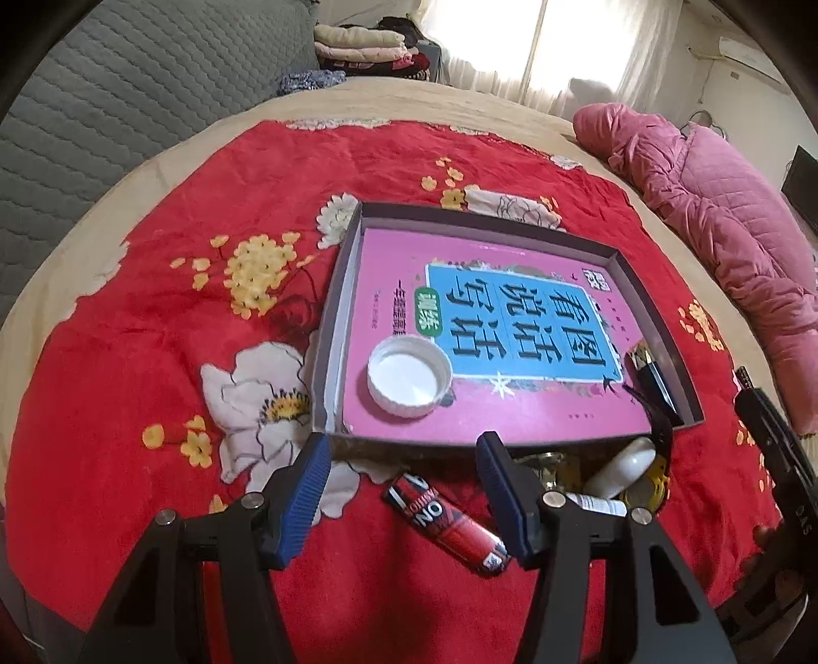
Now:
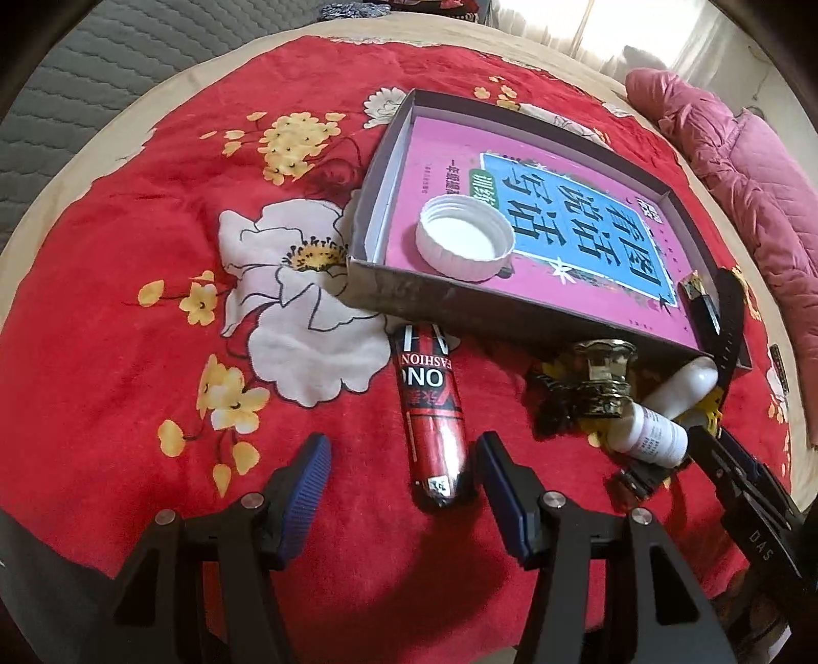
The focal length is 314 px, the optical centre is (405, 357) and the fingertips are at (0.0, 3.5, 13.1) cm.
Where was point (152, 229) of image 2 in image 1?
[140, 371]
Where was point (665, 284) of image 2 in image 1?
[611, 360]
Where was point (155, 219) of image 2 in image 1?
[141, 359]
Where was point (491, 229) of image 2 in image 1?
[433, 362]
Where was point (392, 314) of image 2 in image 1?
[355, 458]
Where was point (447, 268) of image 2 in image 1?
[394, 411]
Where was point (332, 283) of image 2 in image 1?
[302, 430]
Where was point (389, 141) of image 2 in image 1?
[340, 271]
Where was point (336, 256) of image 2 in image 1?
[302, 405]
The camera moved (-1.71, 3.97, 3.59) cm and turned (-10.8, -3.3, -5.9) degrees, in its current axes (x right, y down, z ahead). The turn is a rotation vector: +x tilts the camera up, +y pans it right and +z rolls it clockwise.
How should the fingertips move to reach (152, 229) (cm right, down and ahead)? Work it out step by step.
Match in image 1: (140, 371)
Lens distortion: too large to triangulate
Depth by eye ≈ 13.8 cm
Right of the camera ≈ -16.1 cm
Down from the camera ≈ -8.1 cm
Offset = (right, down, depth) - fingertips = (-16.1, -8.1, 13.8) - (0.0, 3.5, 13.1) = (-16.1, -11.6, 0.7) cm
Would closing now pinch that exact spot? no
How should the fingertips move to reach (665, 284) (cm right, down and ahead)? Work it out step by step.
Match in image 1: (611, 360)
Lens distortion: too large to triangulate
Depth by eye ≈ 18.4 cm
Right of the camera ≈ 21.0 cm
Down from the camera ≈ -5.9 cm
Offset = (right, down, depth) - fingertips = (21.0, -5.9, 18.4) - (0.0, 3.5, 13.1) = (21.0, -9.4, 5.3) cm
Would closing now pinch that exact spot? no
